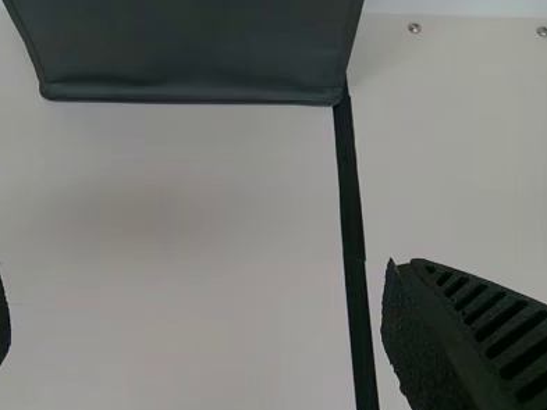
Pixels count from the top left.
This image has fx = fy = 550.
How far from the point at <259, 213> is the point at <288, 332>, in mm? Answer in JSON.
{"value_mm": 111}
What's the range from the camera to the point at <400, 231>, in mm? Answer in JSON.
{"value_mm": 488}
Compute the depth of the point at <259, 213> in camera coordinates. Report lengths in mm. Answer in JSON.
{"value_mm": 487}
